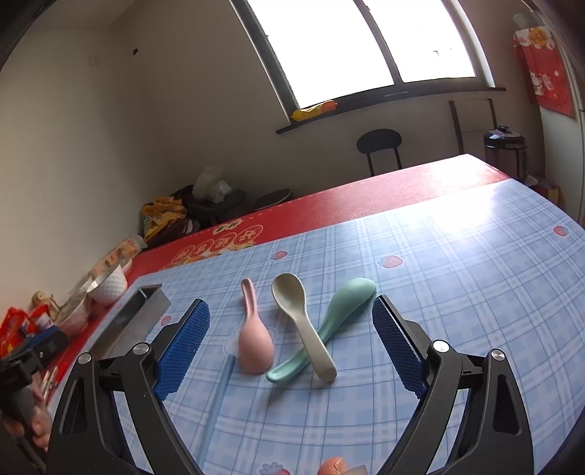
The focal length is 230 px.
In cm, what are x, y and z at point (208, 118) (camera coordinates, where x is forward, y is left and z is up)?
(116.0, 48.6, 75.1)

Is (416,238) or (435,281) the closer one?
(435,281)

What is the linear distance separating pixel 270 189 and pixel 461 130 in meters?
1.24

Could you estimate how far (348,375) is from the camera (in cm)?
15.5

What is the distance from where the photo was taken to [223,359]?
21.5cm

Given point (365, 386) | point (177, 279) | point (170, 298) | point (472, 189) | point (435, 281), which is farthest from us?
point (177, 279)

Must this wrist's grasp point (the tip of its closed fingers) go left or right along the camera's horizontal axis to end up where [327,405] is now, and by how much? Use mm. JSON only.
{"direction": "right", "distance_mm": 28}

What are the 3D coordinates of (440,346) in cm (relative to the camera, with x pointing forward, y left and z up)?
(6.3, -5.6, -3.8)

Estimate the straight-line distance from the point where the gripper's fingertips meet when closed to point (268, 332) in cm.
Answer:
12.0

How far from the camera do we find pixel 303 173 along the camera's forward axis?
4.063 ft

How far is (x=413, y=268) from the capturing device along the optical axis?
222 mm

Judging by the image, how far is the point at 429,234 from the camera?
0.26m

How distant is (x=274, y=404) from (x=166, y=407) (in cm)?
13.1

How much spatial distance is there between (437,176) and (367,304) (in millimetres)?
358

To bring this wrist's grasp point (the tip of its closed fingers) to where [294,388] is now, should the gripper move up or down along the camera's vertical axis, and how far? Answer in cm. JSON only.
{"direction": "down", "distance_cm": 8.6}

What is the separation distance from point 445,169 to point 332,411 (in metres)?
0.51

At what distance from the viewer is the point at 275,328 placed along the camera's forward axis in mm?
232

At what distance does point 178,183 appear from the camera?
4.532 feet

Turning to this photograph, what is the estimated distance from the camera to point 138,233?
3.326 ft

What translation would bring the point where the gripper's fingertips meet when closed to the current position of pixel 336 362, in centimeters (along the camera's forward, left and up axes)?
(4.0, -4.0, -6.5)

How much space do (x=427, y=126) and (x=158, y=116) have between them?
169.1 centimetres

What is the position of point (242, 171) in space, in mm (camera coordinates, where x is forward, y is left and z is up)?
(1290, 273, 429)

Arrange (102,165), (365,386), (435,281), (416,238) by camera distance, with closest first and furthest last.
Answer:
(365,386) → (435,281) → (416,238) → (102,165)

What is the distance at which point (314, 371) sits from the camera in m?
0.17

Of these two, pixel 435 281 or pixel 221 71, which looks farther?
pixel 221 71

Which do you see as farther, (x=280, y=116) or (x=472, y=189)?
(x=280, y=116)

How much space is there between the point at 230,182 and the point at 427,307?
1.33 meters
